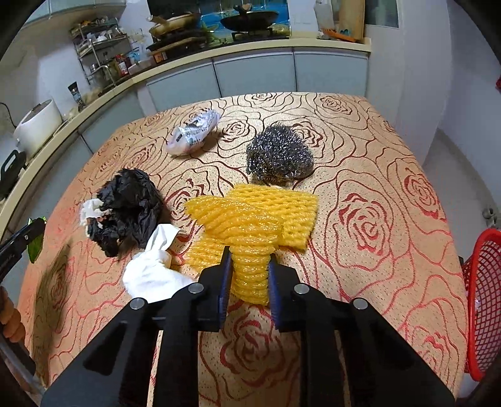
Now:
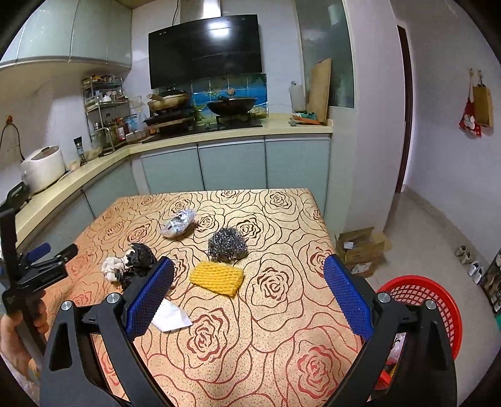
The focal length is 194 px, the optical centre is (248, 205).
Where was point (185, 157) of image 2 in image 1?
[199, 75]
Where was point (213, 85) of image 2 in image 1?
[224, 4]
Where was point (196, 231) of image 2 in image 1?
[222, 141]
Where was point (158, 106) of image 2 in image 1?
[161, 30]
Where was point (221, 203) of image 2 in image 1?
[254, 107]
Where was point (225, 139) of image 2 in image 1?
[246, 51]
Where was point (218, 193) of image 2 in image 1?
[248, 96]
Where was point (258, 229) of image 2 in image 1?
[319, 135]
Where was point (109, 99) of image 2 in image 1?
[104, 38]
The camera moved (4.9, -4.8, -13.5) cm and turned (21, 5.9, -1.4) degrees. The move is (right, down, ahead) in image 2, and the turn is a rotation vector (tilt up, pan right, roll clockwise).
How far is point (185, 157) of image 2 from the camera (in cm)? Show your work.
Match in image 1: (199, 75)
Lens distortion: too large to triangulate
Depth by eye ~ 101.1 cm
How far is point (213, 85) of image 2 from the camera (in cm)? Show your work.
Match in image 1: (224, 4)
Lens distortion: too large to triangulate
Depth by eye ~ 127.8 cm
